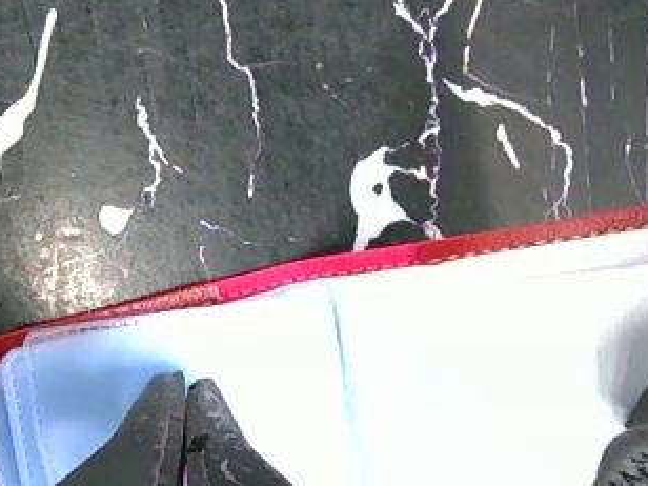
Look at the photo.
Checking the point at (32, 426) against the point at (333, 310), the farther from the camera turns out to be the point at (333, 310).
Checking the point at (539, 455) against the point at (34, 442), the farther from the camera turns out to be the point at (539, 455).
The range from the camera to the point at (322, 43) is 17 centimetres.
